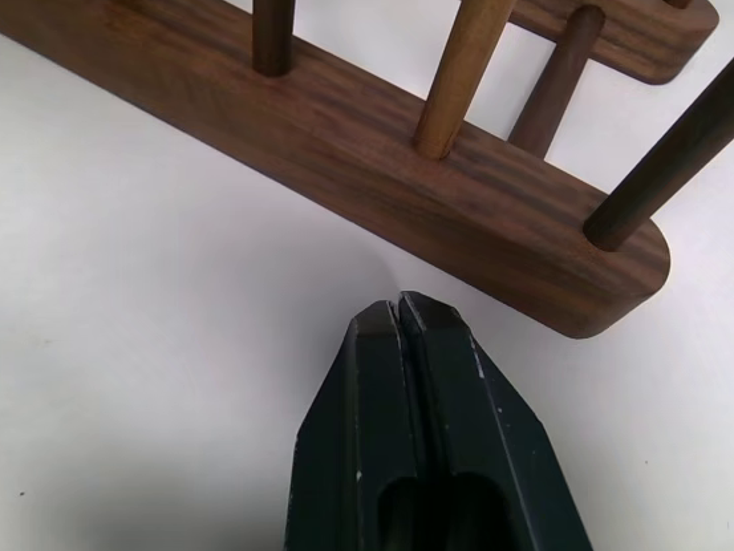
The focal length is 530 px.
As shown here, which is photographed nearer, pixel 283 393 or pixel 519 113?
pixel 283 393

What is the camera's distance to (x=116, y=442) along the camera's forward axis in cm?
9.0

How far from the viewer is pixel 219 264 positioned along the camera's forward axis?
109mm

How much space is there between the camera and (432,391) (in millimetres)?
66

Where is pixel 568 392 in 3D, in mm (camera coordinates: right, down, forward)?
(41, 24, 107)

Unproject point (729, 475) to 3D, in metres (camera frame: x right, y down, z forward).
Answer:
(0.071, 0.039, 0.103)

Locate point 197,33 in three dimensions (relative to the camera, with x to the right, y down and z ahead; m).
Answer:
(-0.038, -0.054, 0.116)

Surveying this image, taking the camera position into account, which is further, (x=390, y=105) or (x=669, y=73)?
(x=669, y=73)

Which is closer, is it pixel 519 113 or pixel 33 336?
pixel 33 336

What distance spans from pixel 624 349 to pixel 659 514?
0.107 feet

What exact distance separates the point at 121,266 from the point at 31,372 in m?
0.026

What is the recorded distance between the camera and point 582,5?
0.544 ft

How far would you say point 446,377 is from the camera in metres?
0.067

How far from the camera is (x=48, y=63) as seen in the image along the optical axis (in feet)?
0.425

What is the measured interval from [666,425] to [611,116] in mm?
96

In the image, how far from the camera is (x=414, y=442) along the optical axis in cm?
6.2

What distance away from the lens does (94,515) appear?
0.085 m

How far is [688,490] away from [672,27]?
0.438ft

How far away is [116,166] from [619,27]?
15.3 centimetres

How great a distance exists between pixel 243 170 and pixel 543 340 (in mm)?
77

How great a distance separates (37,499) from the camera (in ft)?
0.277
